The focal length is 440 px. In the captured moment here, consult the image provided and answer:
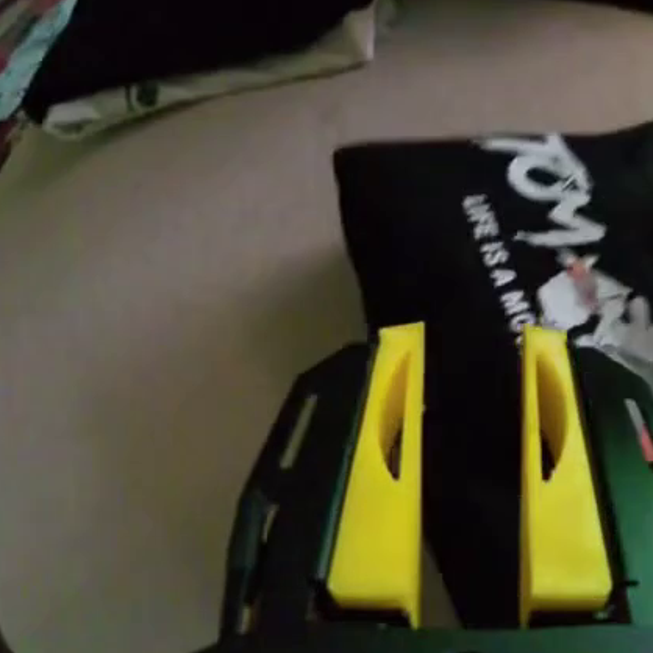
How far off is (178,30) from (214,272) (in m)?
0.290

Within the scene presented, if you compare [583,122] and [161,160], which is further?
[161,160]

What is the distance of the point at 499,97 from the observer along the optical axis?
0.353 meters

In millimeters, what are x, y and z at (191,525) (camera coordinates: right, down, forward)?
(-107, 142, 308)

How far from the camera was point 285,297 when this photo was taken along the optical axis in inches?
13.55

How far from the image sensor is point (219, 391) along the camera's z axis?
0.335m

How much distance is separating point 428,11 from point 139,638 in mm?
669

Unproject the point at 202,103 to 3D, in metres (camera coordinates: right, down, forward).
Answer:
(-0.155, -0.247, 0.474)

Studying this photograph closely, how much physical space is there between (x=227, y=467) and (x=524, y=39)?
1.599ft

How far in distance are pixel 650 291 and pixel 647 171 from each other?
4.60 inches

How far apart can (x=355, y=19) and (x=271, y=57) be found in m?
0.098

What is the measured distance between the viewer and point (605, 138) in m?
0.287

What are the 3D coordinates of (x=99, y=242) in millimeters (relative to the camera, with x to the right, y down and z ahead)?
(-243, -84, 444)

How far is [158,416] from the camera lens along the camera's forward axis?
0.347m

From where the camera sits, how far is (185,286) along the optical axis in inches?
15.02

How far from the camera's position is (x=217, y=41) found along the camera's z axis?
0.426 meters

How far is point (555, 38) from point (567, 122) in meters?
0.136

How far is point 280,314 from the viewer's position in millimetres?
340

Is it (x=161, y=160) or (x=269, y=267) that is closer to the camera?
(x=269, y=267)

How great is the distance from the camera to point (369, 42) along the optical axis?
405mm

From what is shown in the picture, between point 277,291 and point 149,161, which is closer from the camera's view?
point 277,291
